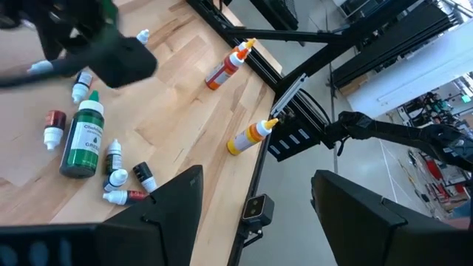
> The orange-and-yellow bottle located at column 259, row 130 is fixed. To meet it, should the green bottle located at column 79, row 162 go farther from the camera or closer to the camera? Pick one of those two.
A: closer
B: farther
B
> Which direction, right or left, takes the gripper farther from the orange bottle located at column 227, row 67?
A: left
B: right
B
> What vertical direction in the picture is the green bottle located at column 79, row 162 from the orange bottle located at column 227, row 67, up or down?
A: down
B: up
A
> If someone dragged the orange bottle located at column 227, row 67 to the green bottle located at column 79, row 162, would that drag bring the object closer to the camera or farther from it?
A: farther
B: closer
B
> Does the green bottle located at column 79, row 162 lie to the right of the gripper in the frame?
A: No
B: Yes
A
